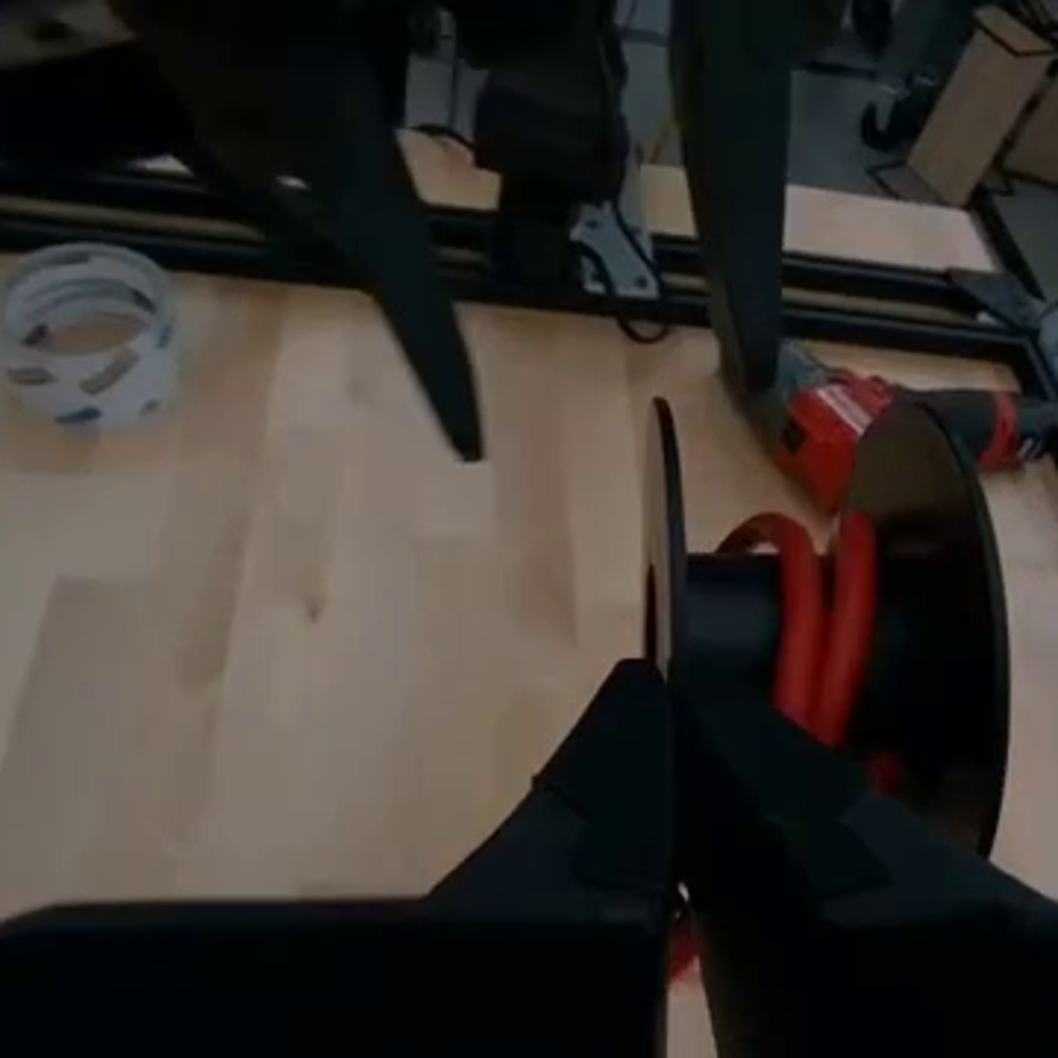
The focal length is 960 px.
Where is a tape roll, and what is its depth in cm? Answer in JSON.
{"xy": [83, 312], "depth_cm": 53.8}
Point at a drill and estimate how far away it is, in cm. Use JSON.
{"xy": [815, 412], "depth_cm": 55.6}
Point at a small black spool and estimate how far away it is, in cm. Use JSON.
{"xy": [933, 700], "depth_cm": 12.4}
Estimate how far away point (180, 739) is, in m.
0.428
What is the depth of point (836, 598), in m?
0.134
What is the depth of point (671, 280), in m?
0.671
